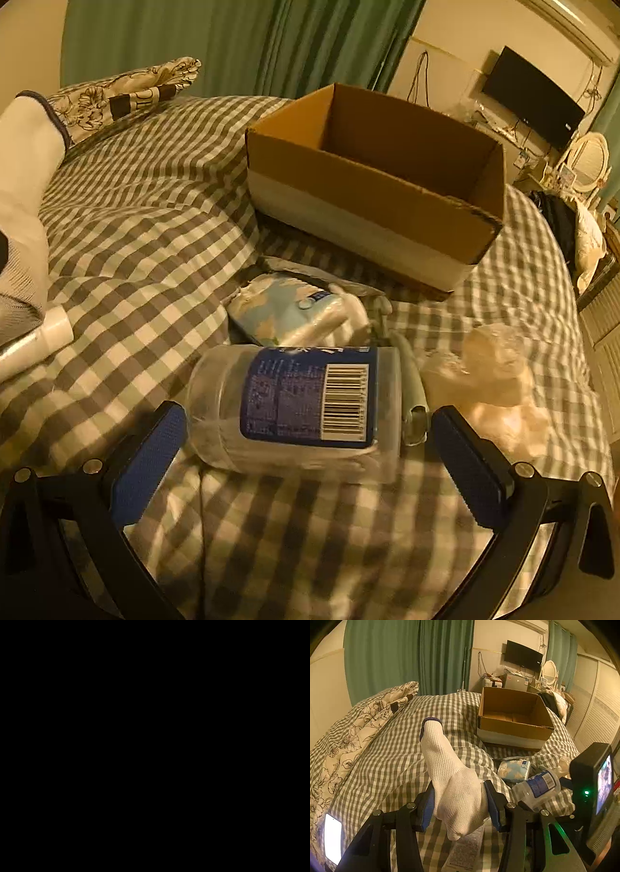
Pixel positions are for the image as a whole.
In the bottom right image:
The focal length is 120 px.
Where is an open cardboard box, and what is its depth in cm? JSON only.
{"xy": [513, 717], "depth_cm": 42.1}
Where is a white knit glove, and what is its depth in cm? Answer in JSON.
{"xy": [451, 775], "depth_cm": 11.0}
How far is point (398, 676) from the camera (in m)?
1.112
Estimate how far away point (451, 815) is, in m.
0.086
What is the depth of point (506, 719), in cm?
41.9
